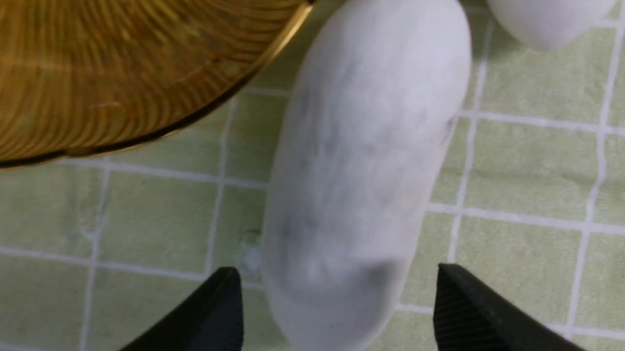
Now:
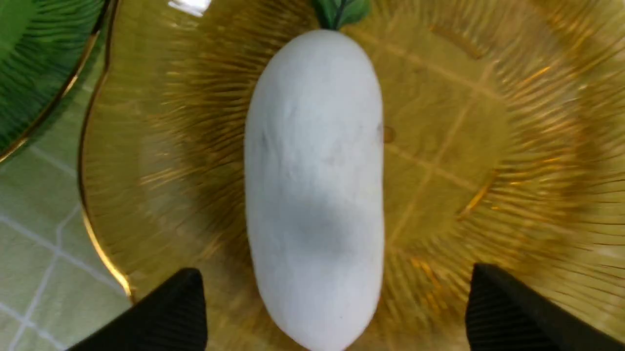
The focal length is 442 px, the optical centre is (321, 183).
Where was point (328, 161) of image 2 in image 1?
moved
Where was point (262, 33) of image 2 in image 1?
out of view
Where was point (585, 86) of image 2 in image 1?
out of view
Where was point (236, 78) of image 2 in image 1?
out of view
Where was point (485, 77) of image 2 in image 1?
out of view
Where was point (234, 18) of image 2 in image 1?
out of view
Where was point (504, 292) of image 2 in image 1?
on the gripper
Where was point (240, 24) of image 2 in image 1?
out of view
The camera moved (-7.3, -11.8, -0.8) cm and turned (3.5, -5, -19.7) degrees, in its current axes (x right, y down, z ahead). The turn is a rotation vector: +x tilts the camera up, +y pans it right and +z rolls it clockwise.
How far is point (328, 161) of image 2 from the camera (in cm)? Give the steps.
In image 1: it moved, so can't triangulate
Depth by eye ~ 14.8 cm
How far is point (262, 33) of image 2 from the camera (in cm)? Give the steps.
In image 1: out of view, so can't triangulate
Depth by eye ~ 20.0 cm
